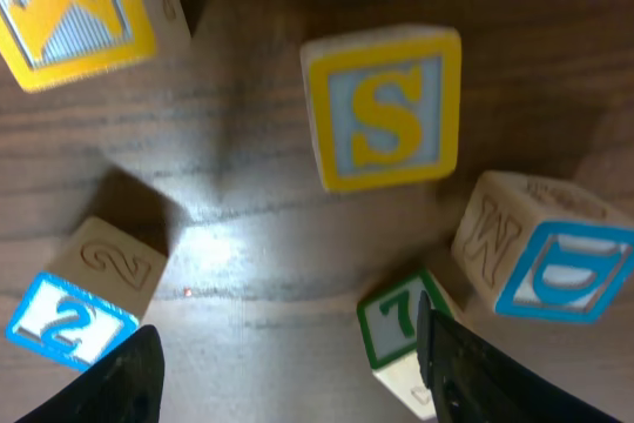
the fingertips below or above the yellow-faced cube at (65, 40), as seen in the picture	below
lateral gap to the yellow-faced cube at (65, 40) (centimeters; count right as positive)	-4.2
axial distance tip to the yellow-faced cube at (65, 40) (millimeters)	7
